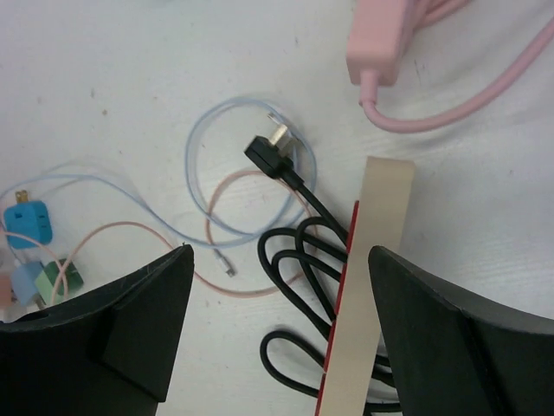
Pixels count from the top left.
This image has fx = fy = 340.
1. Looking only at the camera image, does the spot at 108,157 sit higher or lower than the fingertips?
higher
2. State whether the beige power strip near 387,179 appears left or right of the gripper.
right
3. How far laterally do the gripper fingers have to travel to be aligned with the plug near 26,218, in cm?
left by 31.7
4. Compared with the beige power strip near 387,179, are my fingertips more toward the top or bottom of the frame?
bottom
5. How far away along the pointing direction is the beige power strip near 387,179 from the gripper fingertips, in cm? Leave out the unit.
6.3
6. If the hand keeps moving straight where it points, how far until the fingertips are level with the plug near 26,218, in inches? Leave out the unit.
7.0
